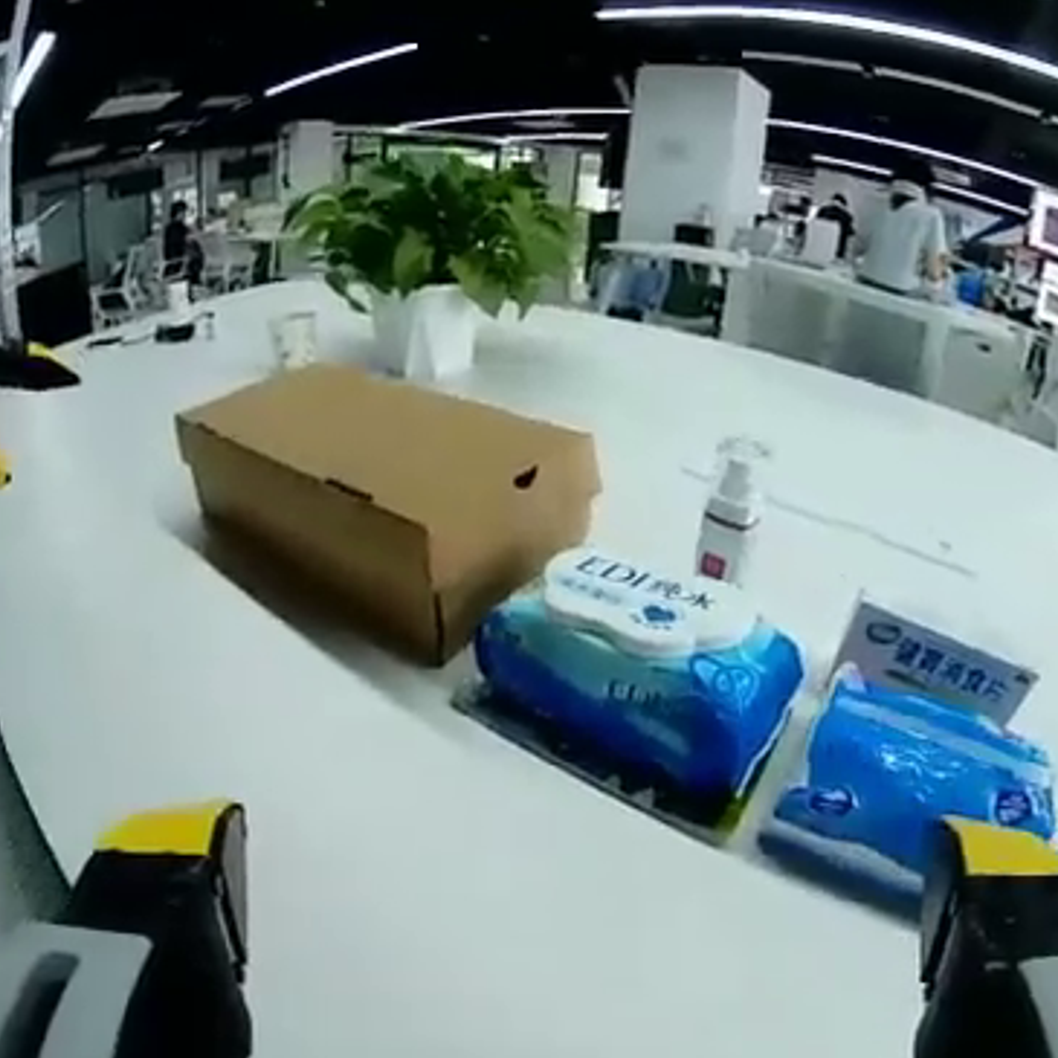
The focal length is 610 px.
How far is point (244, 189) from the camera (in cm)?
525.5
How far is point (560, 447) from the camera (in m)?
0.368
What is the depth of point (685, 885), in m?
0.227
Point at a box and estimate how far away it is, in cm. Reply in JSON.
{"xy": [894, 650], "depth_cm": 30.3}
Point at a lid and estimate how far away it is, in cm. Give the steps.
Position in the image: (650, 613)
Edges: (544, 582), (746, 635)
Apparent size = √((746 − 544)² + (635 − 582)²) = 209 px
True size ≈ 9.9 cm
Depth = focal length × true size / apparent size = 610 × 9.9 / 209 = 28.9 cm
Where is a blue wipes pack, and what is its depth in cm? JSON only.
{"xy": [656, 671], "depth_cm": 25.7}
